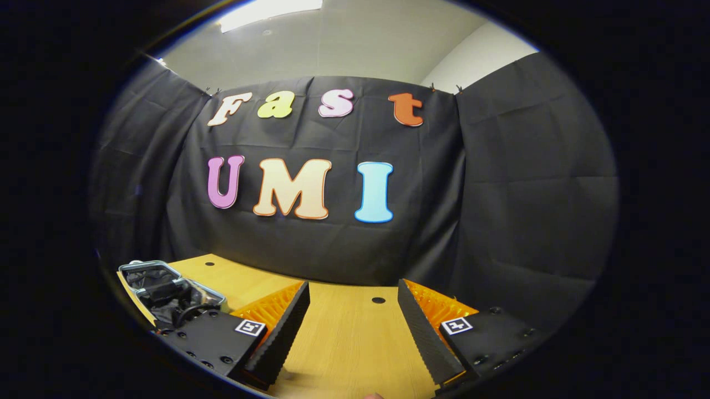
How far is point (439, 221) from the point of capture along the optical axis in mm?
785

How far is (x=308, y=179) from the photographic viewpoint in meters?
0.776

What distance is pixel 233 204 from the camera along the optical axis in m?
0.728

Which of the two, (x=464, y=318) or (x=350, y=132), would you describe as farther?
(x=350, y=132)

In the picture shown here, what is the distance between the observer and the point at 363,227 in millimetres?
767

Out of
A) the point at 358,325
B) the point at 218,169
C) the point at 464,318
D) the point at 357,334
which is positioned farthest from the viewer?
the point at 218,169

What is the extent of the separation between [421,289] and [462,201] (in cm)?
85.6

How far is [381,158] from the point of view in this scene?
0.799 m

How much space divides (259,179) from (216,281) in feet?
1.906

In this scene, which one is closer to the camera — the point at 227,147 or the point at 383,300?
the point at 383,300

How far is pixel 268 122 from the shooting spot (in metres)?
0.781

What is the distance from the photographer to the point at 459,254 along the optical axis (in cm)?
75.0

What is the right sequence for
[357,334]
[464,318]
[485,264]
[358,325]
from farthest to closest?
[485,264]
[358,325]
[357,334]
[464,318]

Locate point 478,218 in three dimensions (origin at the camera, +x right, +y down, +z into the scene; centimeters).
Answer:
(58.5, 7.8, 68.4)

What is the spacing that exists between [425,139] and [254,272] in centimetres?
115.5

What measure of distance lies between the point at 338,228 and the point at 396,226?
10.17 inches

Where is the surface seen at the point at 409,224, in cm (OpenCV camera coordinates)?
(24.8, 10.4, 76.8)

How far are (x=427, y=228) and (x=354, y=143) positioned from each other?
1.904 feet

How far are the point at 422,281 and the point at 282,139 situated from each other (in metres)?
1.082

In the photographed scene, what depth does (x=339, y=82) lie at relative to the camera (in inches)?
32.55

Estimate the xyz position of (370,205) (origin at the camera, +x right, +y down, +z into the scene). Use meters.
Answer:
(0.072, 0.007, 0.772)

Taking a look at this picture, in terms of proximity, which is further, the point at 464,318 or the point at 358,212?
the point at 358,212

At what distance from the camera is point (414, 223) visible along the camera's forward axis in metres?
0.770
